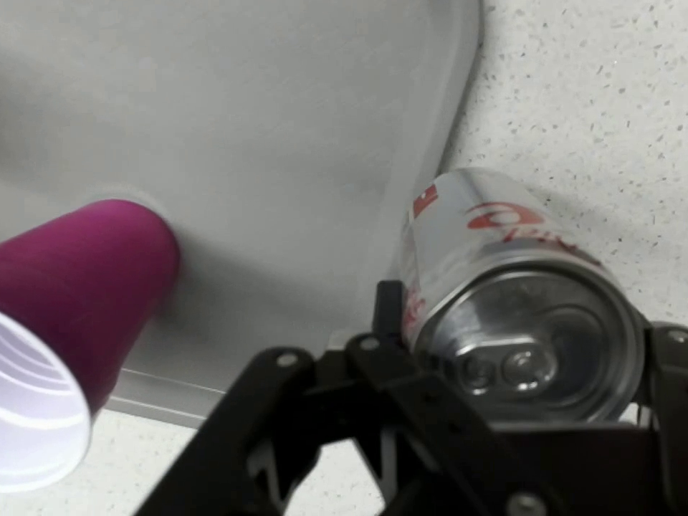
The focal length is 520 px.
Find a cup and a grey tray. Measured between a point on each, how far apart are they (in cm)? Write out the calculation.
Cup: at (45, 305), depth ≈ 17.9 cm
Grey tray: at (246, 113), depth ≈ 25.1 cm
Difference across the image ≈ 9.7 cm
Depth difference = 25.1 − 17.9 = 7.2 cm
Total distance = √(difference across the image² + depth difference²) = √(9.7² + 7.2²) = 12.1 cm
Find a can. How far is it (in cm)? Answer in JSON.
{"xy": [523, 321], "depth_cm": 13.2}
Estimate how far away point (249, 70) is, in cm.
24.2
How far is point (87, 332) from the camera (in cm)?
18.9
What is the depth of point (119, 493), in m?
0.379
